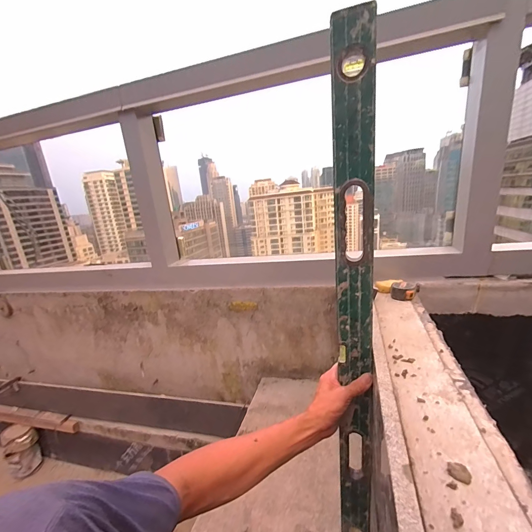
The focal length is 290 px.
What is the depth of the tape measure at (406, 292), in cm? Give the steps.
Endpoints: (390, 291), (419, 291)
Real span ≈ 9.0 cm
Span in the image = 419 - 390 = 29 px
Depth = focal length * real span / span in the image = 290 * 9.0 / 29 = 90.0 cm
